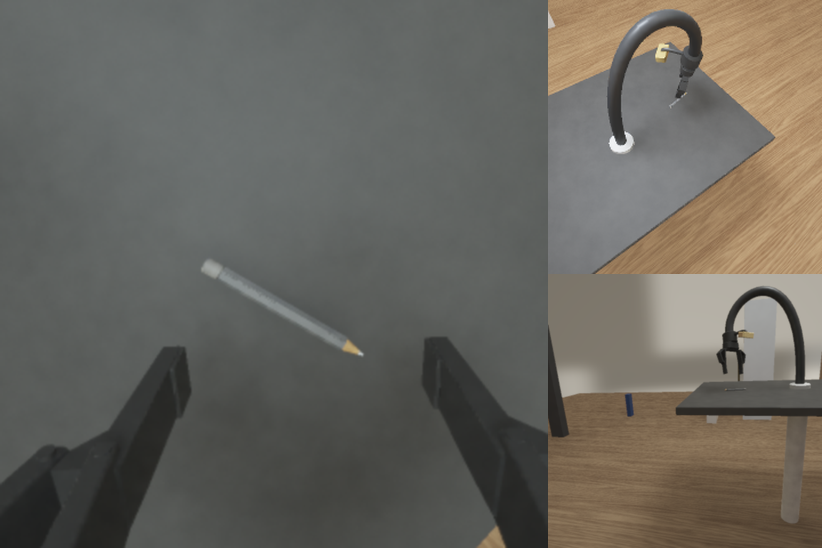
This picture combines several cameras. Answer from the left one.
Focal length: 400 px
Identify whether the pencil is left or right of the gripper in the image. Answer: left
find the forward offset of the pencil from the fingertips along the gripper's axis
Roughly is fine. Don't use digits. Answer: seven centimetres
